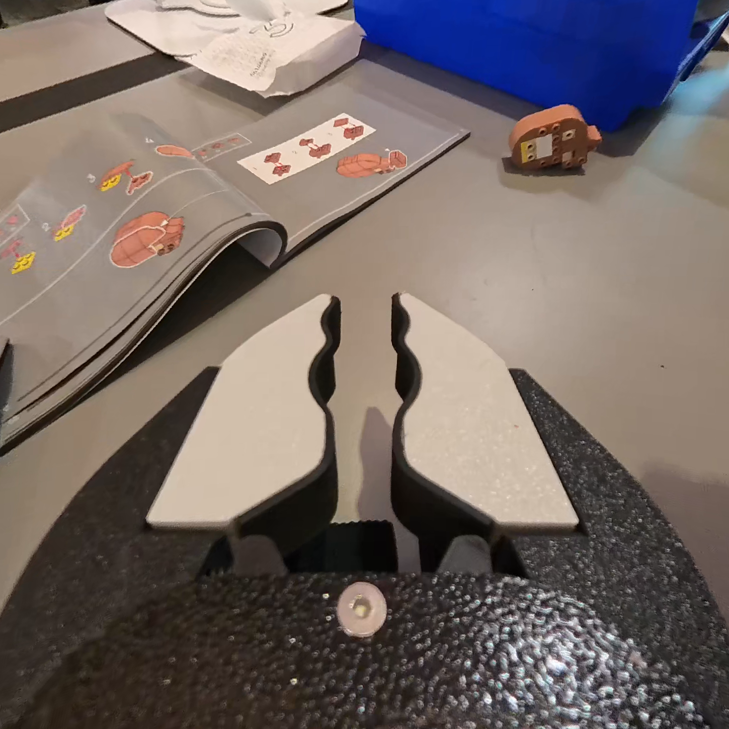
- Find the depth of the table located at column 617, row 320.
1: 126mm
2: 43mm
3: 214mm
4: 74mm
- 3: 214mm
- I want to know how far the booklet located at column 146, row 226 is from the camera.
1: 445mm
2: 297mm
3: 133mm
4: 198mm
- 4: 198mm
- Is the separation between pixel column 677, row 133 and the camera under 190mm?
1: No
2: Yes
- 1: No
- distance from camera to pixel column 420, row 489?
1: 34mm
2: 144mm
3: 70mm
- 3: 70mm
- What's the depth of pixel column 703, row 108 in this frame?
1: 320mm
2: 1285mm
3: 641mm
4: 160mm
- 1: 320mm
- What's the camera's distance to pixel column 263, row 632?
1: 50mm
2: 154mm
3: 87mm
4: 28mm
- 1: 50mm
- Work out how far pixel column 507, row 274 is from the camera's viewpoint.
1: 110mm
2: 229mm
3: 53mm
- 2: 229mm
- distance from the booklet located at column 146, row 226 to the table located at column 617, row 320?
1: 249mm
2: 466mm
- 1: 249mm
